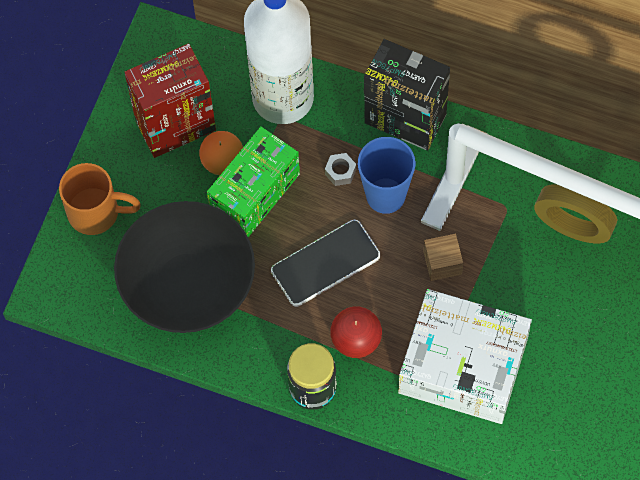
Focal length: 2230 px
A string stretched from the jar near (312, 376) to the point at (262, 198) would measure 0.28 m.
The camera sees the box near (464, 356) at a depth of 2.95 m.
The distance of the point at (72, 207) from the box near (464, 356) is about 0.57 m.
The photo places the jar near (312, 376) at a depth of 2.92 m.
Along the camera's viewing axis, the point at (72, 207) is 3.03 m out.
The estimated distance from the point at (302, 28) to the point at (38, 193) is 1.32 m.
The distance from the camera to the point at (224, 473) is 3.95 m.
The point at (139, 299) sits 3.05 m from the camera.
